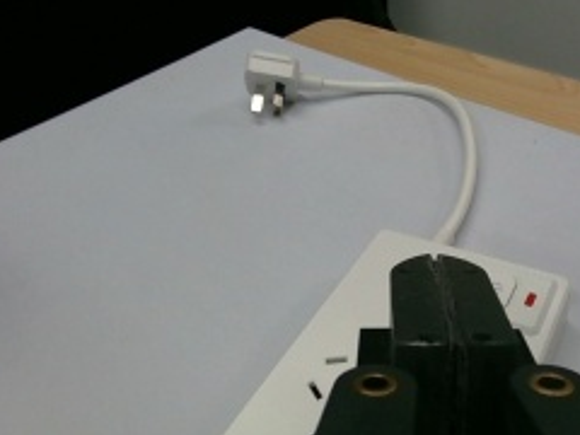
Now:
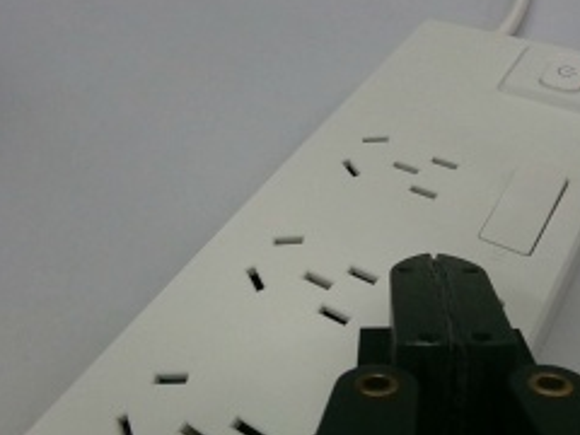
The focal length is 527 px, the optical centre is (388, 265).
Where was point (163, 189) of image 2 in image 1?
[159, 391]
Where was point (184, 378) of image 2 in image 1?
out of view
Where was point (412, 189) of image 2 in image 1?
hidden
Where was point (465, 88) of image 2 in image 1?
hidden
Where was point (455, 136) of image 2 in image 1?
hidden
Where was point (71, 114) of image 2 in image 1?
[80, 312]
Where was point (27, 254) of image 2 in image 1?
out of view
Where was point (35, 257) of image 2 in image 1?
out of view
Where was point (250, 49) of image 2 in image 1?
[236, 241]
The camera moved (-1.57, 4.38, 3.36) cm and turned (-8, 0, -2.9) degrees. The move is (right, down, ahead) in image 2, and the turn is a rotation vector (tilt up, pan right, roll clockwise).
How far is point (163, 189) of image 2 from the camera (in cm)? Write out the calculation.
Same point in image 1: (159, 391)
Lens distortion: small
Without the rotation = (159, 391) rotated by (8, 0, 2.9) degrees = (160, 304)
Disparity in y = 304 - 189 = 115 px
Pixels from centre = 304 - 265 = 39 px
Depth = (focal length * move down - pixels from centre * move ahead) / disparity = (527 * 4.38 - 39 * 3.36) / 115 = (2308.26 - 131.04) / 115 = 2177.22 / 115 = 18.9 cm
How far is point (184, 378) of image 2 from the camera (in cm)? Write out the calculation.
Same point in image 1: out of view, so can't triangulate
Depth by eye ~ 11.6 cm
